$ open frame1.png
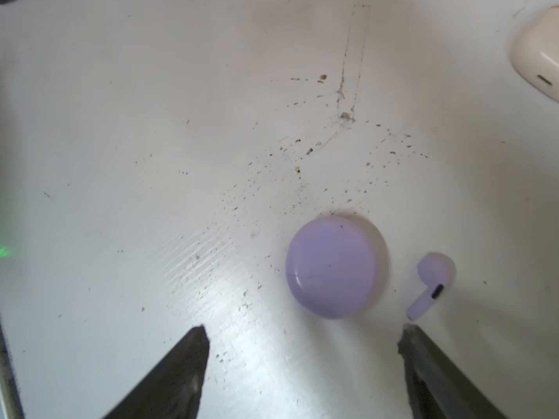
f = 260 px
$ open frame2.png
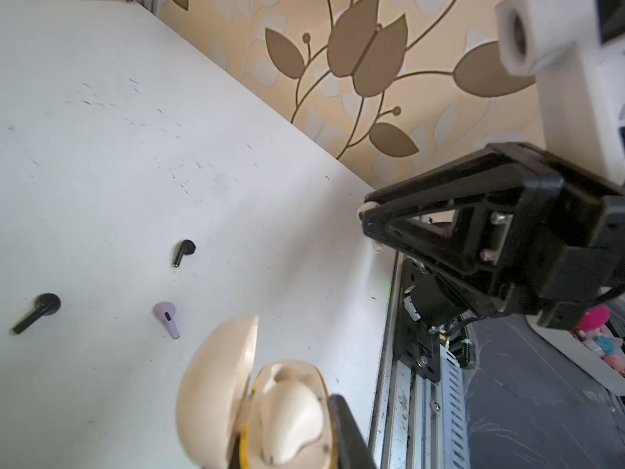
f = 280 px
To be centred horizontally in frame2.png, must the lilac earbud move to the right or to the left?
right

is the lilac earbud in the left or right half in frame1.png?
right

